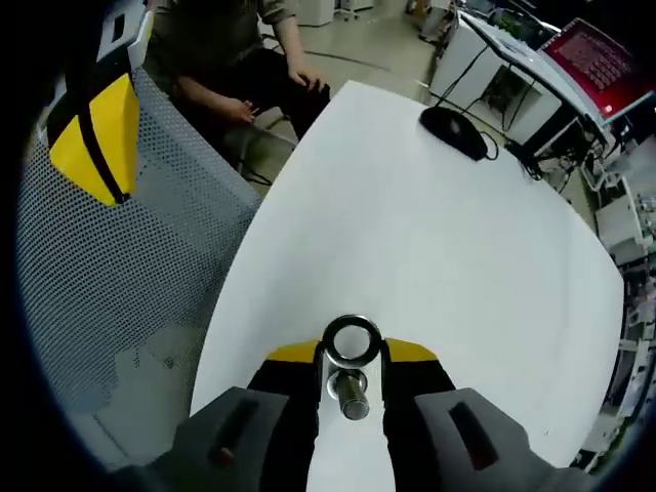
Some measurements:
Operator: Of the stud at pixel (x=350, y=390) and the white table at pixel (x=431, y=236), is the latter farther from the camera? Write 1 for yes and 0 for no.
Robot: 1
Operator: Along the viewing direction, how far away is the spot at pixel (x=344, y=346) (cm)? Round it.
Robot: 19 cm.
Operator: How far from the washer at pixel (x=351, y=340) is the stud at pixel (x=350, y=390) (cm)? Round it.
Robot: 6 cm.
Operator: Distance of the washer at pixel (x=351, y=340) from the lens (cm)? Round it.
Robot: 19 cm.
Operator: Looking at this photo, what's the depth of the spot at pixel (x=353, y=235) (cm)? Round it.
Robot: 22 cm.
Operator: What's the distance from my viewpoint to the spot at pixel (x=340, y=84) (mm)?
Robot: 1605 mm.
